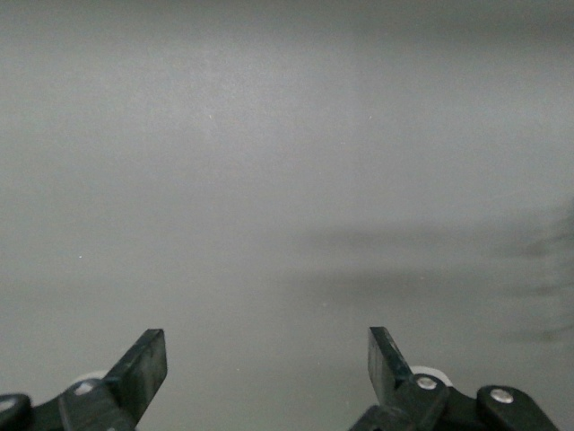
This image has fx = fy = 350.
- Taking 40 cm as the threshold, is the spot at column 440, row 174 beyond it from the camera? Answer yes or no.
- yes
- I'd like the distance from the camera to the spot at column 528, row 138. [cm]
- 49.4 cm
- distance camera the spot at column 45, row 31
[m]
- 0.481 m
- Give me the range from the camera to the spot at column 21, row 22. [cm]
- 48.0 cm
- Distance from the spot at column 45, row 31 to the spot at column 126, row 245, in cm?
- 31.9 cm
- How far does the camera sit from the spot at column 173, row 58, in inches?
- 19.1 in
